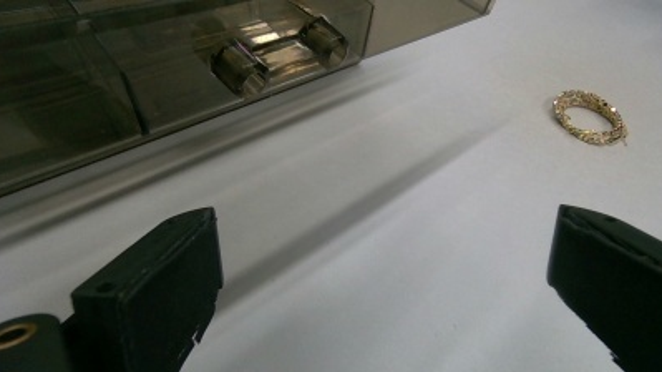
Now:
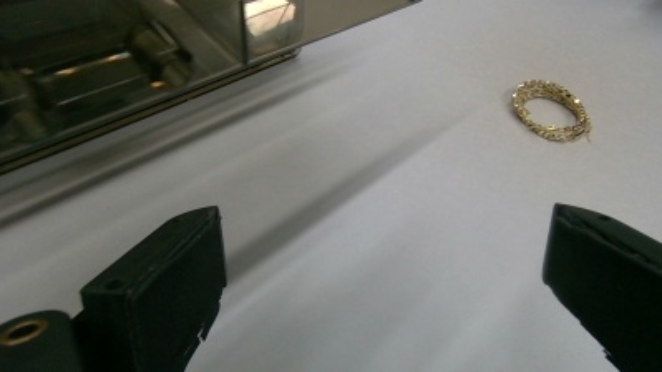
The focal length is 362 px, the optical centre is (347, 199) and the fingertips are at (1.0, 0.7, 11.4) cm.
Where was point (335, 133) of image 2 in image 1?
[398, 129]
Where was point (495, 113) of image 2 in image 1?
[538, 118]
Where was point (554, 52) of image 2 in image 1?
[590, 67]
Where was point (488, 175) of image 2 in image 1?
[534, 170]
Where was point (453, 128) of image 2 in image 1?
[501, 130]
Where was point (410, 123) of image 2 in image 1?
[462, 124]
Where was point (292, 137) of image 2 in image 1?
[362, 130]
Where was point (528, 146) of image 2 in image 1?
[569, 148]
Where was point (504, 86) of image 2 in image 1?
[545, 94]
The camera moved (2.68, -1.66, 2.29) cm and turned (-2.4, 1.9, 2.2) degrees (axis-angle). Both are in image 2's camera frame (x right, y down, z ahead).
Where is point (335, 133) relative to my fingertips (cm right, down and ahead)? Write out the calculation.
Match in image 1: (398, 129)
Lens distortion: small
Without the rotation = (398, 129) rotated by (2.4, -1.9, -2.2) degrees = (383, 112)
Disparity in x = 383 − 335 = 48 px
Pixels from centre = 383 − 347 = 36 px
Depth = (focal length × move right − pixels from centre × move ahead) / disparity = (362 × 2.68 − 36 × 2.29) / 48 = (970.16 − 82.44) / 48 = 887.72 / 48 = 18.5 cm
Right of the camera = (x − centre x) × depth / focal length = (335 − 347) × 18.5 / 362 = -0.6 cm
Down from the camera = (y − centre y) × depth / focal length = (133 − 199) × 18.5 / 362 = -3.4 cm
Offset = (right, down, depth) − fingertips = (-0.6, -3.4, 18.5) − (1.0, 0.7, 11.4) = (-1.6, -4.1, 7.1) cm
Would the fingertips close on that exact spot? no
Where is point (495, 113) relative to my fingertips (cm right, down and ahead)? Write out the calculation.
Match in image 1: (538, 118)
Lens distortion: small
Without the rotation = (538, 118) rotated by (2.4, -1.9, -2.2) degrees = (521, 96)
Disparity in x = 521 − 495 = 26 px
Pixels from centre = 521 − 347 = 174 px
Depth = (focal length × move right − pixels from centre × move ahead) / disparity = (362 × 2.68 − 174 × 2.29) / 26 = (970.16 − 398.46) / 26 = 571.7 / 26 = 22.0 cm
Right of the camera = (x − centre x) × depth / focal length = (495 − 347) × 22.0 / 362 = 9.0 cm
Down from the camera = (y − centre y) × depth / focal length = (113 − 199) × 22.0 / 362 = -5.2 cm
Offset = (right, down, depth) − fingertips = (9.0, -5.2, 22.0) − (1.0, 0.7, 11.4) = (8.0, -5.9, 10.6) cm
Would the fingertips close on that exact spot? no
